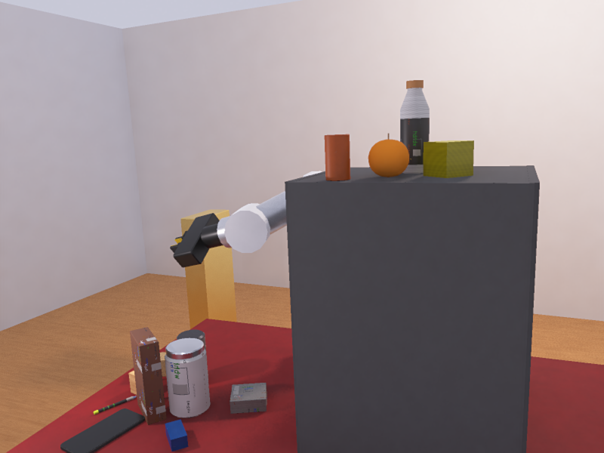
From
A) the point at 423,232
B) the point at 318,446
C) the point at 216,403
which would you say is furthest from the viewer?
the point at 216,403

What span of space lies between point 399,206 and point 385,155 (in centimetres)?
9.7

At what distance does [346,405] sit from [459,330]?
244 mm

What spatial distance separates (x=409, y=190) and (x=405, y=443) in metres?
0.424

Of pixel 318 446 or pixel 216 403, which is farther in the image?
pixel 216 403

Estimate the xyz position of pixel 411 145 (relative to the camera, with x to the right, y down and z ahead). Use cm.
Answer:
(19.4, -14.3, 88.2)

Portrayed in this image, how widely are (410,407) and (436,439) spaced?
0.065 metres

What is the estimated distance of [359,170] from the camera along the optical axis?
999 millimetres

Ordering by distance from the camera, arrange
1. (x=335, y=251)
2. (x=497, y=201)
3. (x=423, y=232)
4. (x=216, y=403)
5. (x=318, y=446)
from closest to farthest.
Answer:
1. (x=497, y=201)
2. (x=423, y=232)
3. (x=335, y=251)
4. (x=318, y=446)
5. (x=216, y=403)

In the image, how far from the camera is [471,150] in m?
0.802

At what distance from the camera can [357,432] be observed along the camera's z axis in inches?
34.06

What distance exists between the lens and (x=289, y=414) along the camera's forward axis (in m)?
1.063

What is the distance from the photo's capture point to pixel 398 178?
0.814 meters

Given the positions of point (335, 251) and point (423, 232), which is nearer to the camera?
point (423, 232)

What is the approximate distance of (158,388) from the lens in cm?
104.2

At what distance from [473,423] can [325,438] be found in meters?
0.263

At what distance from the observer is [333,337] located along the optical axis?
2.781 feet

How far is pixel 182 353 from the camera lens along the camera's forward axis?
3.390 feet

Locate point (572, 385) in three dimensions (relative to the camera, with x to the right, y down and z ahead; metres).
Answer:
(0.612, 0.360, 1.131)

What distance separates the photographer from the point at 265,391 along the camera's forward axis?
3.616 feet

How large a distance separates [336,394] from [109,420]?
513 millimetres

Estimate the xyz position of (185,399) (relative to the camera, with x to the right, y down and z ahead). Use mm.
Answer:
(-244, 361, 1048)

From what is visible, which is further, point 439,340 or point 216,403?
point 216,403
